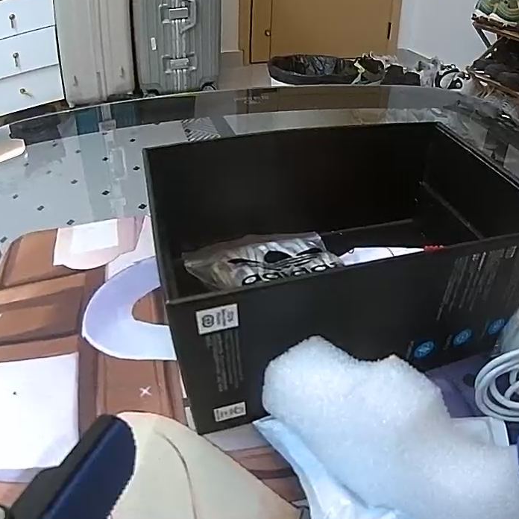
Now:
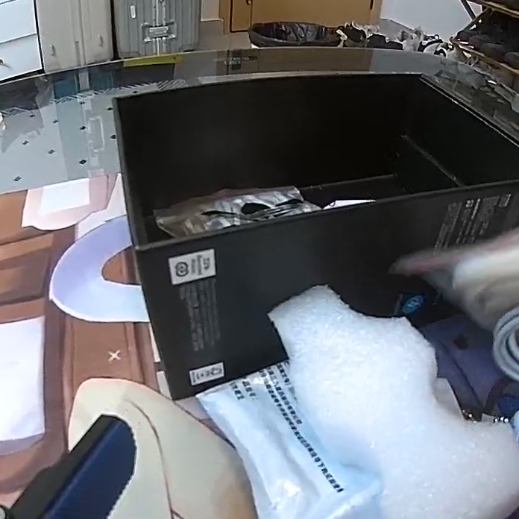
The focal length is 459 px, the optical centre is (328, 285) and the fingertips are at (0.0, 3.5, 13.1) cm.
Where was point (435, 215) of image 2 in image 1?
[444, 269]
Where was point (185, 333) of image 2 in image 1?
[210, 376]
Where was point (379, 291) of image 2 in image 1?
[393, 335]
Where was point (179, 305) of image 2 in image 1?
[205, 351]
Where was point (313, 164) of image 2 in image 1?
[334, 210]
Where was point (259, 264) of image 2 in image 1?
[279, 314]
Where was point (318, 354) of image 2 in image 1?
[333, 397]
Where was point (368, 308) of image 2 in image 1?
[383, 350]
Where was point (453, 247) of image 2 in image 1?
[462, 297]
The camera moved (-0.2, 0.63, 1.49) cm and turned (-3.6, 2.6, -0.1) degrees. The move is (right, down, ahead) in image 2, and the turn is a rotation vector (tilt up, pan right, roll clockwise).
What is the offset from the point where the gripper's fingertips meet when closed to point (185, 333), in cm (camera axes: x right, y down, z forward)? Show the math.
In image 1: (210, 376)
Lens distortion: too large to triangulate
Depth by eye ≈ 13.8 cm
Right of the camera ≈ -4.5 cm
Down from the camera ≈ 1.5 cm
Offset = (right, down, depth) - fingertips = (-4.5, 1.5, 13.8) - (0.0, 3.5, 13.1) = (-4.5, -2.0, 0.7) cm
Between the fingers? maybe
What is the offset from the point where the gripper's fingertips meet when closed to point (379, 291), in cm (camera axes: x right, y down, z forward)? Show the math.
In image 1: (393, 335)
Lens distortion: small
With the camera's turn undone = (393, 335) rotated by (3.6, -2.6, 0.1) degrees = (372, 306)
Shift in y = 306 - 291 = 15 px
Pixels from centre = 306 - 285 = 21 px
Depth = (focal length × move down - pixels from centre × move ahead) / shift = (459 × 0.63 - 21 × 1.49) / 15 = (289.17 - 31.29) / 15 = 257.88 / 15 = 17.2 cm
Right of the camera = (x - centre x) × depth / focal length = (379 - 328) × 17.2 / 459 = 1.9 cm
Down from the camera = (y - centre y) × depth / focal length = (291 - 285) × 17.2 / 459 = 0.2 cm
Offset = (right, down, depth) - fingertips = (1.9, 0.2, 17.2) - (0.0, 3.5, 13.1) = (1.9, -3.3, 4.1) cm
Between the fingers? no
